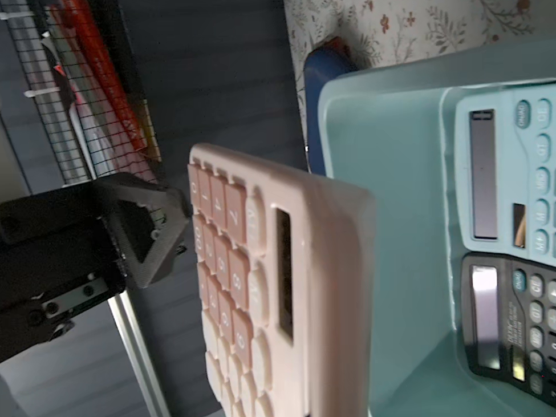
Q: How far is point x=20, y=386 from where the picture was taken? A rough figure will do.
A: 72 centimeters
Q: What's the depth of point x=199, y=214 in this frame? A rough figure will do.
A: 20 centimeters
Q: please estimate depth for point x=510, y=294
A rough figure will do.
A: 29 centimeters
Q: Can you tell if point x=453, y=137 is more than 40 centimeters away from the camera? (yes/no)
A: no
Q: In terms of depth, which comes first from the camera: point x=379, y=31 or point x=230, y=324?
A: point x=230, y=324
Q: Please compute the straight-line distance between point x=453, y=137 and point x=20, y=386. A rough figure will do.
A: 78 centimeters
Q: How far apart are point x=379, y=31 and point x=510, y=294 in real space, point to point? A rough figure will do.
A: 30 centimeters
